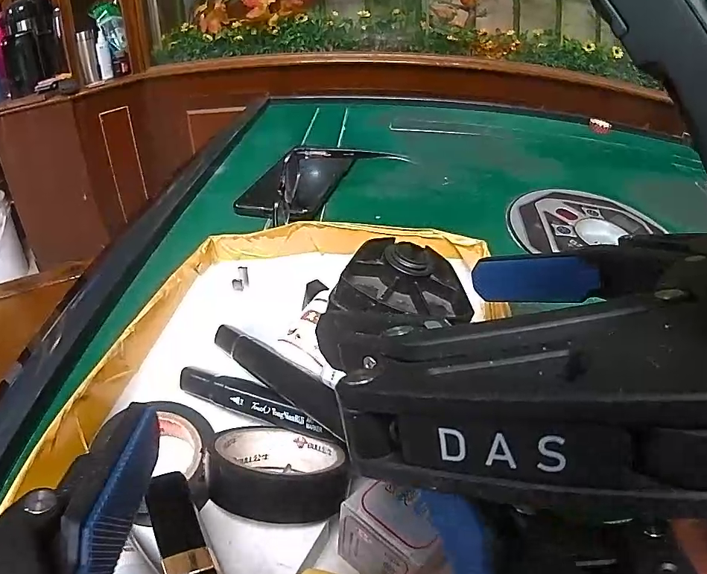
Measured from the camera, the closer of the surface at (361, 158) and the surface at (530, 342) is the surface at (530, 342).
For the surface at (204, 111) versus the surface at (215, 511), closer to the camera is the surface at (215, 511).
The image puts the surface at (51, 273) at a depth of 747 mm.
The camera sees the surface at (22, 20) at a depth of 1145 mm.
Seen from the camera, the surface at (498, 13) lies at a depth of 1191 mm.
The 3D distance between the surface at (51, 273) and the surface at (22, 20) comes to 1217 mm.
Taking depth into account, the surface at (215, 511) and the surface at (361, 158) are 413 mm apart.
